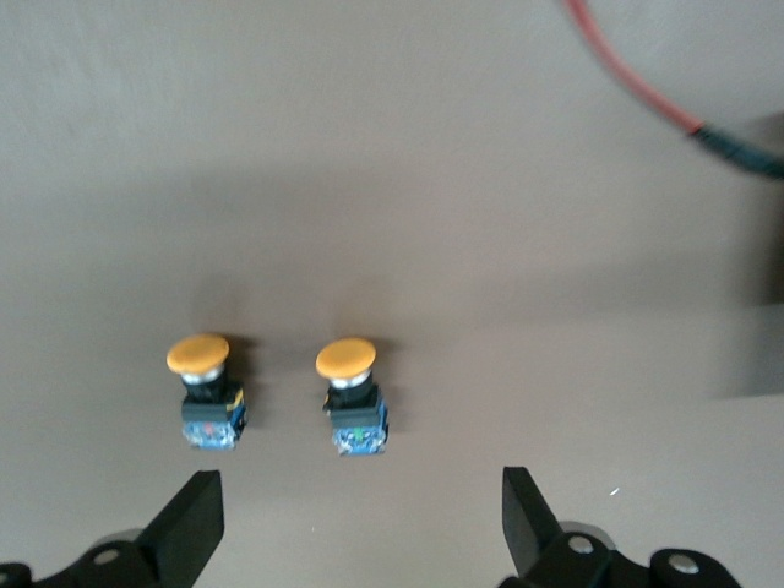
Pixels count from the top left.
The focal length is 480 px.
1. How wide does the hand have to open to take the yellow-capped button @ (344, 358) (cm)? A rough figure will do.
approx. 4 cm
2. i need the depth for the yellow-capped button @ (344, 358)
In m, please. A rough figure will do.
approx. 0.31 m
